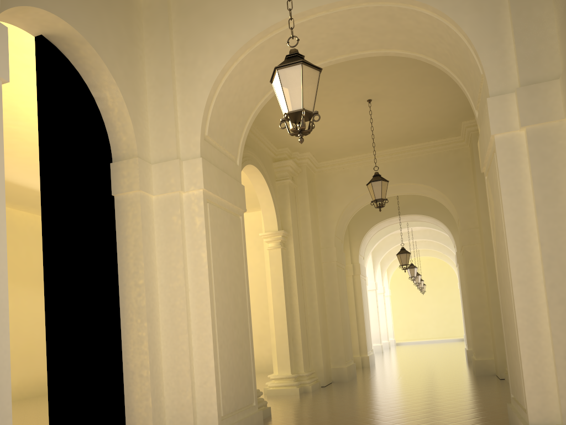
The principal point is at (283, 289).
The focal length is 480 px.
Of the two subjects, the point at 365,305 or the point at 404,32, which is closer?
the point at 404,32

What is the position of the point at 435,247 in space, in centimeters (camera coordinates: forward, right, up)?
(3033, 958, 267)

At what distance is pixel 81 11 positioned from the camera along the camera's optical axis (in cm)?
554

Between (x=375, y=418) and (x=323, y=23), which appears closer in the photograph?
(x=323, y=23)

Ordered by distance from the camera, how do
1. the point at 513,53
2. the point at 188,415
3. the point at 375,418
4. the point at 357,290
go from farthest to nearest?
the point at 357,290, the point at 375,418, the point at 188,415, the point at 513,53

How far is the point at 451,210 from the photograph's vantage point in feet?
47.1

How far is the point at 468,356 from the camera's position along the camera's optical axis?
682 inches

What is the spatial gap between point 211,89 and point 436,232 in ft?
73.1

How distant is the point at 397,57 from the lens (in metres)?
9.19

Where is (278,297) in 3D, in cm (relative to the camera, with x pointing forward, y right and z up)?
(1278, -12, -22)

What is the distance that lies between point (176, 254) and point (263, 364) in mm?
13876

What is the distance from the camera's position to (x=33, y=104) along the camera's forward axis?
32.9 feet

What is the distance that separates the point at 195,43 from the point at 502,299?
5.31 metres

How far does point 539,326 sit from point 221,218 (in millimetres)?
4272

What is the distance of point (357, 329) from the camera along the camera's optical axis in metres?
18.7

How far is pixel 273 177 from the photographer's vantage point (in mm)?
13186

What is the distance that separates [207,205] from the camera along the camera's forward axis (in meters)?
6.58

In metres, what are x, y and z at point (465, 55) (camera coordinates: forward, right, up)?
(5.94, 2.23, 2.87)

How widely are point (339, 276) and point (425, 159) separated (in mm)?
4203

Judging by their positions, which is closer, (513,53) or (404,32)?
(513,53)

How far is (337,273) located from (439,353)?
1033 centimetres

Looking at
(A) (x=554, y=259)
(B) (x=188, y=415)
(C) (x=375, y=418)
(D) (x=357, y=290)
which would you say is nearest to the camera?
(A) (x=554, y=259)

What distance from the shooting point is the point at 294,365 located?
1289cm
